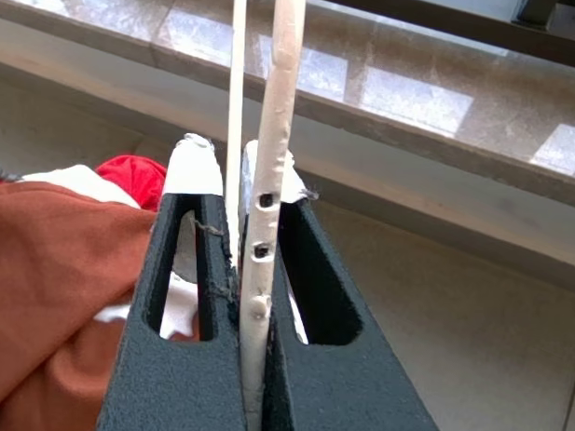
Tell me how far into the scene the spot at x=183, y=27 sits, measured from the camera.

558 millimeters.

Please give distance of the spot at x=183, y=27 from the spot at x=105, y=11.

84 millimeters.

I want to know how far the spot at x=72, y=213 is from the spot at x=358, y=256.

474 millimeters.

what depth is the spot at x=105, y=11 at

567 millimeters.

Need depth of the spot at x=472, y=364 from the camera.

734 millimeters.

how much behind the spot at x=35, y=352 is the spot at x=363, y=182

366 millimeters.

